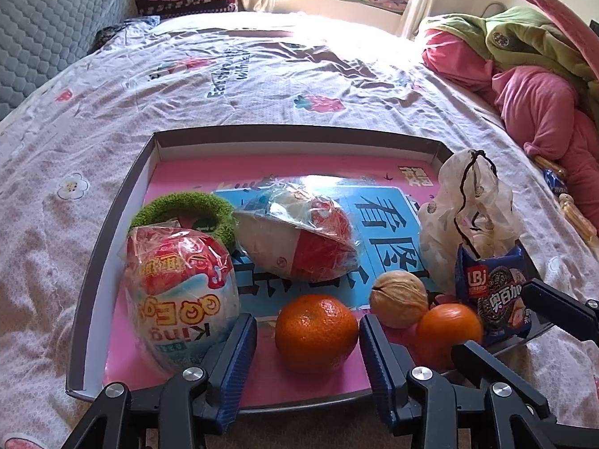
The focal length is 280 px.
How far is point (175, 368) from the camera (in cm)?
9.8
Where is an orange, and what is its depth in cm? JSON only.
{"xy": [316, 329], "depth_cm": 11.7}
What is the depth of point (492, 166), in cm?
16.3
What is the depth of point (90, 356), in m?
0.10
